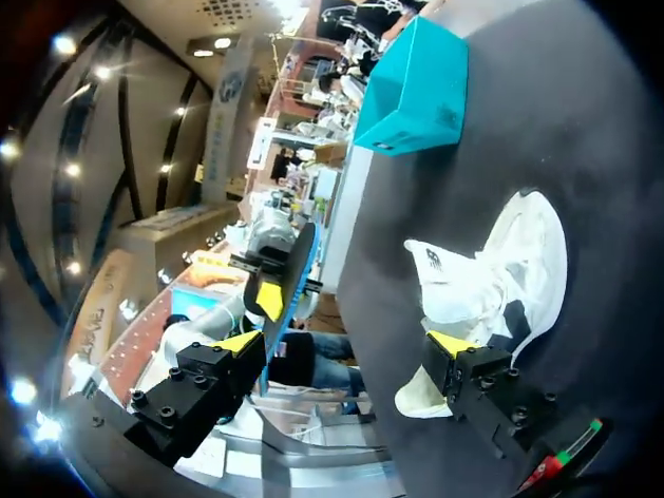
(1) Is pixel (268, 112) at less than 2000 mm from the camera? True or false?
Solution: False
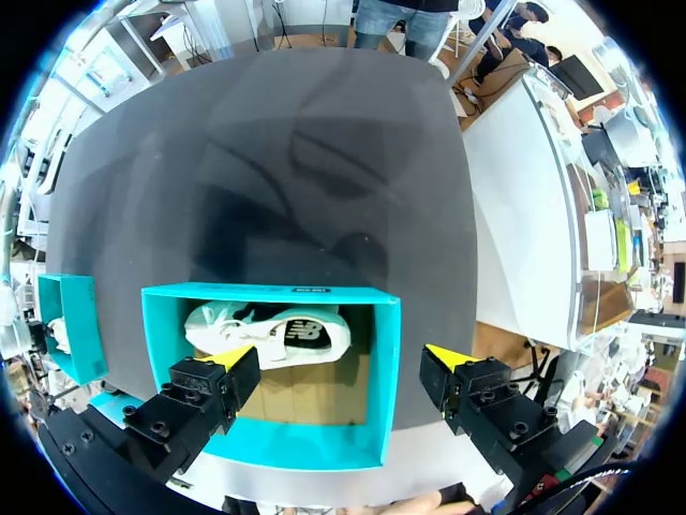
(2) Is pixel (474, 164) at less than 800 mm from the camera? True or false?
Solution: False
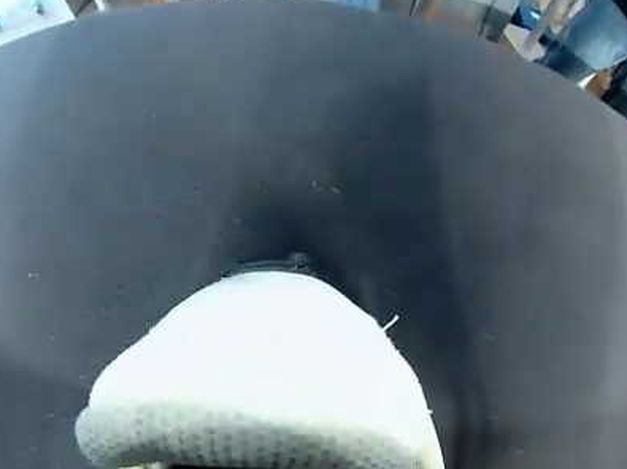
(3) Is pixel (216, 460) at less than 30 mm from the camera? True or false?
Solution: False
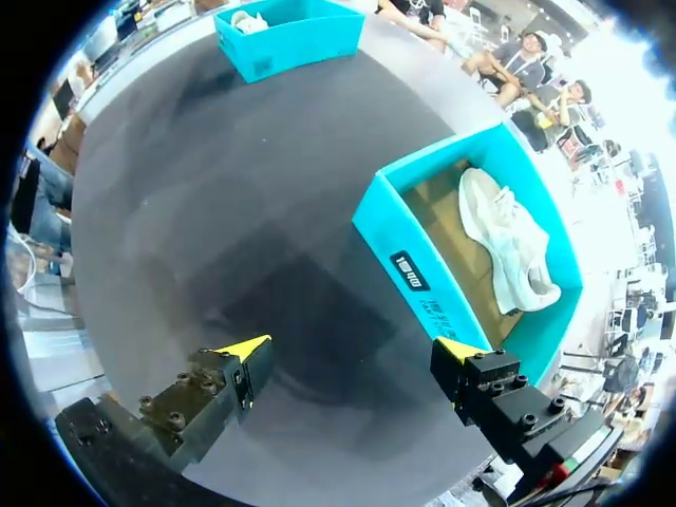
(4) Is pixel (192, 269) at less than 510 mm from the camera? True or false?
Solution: True
